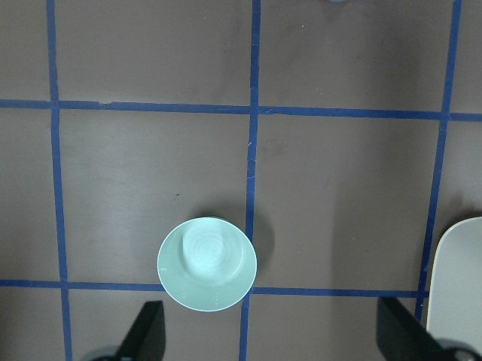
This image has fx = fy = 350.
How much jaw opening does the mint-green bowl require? 4.7 inches
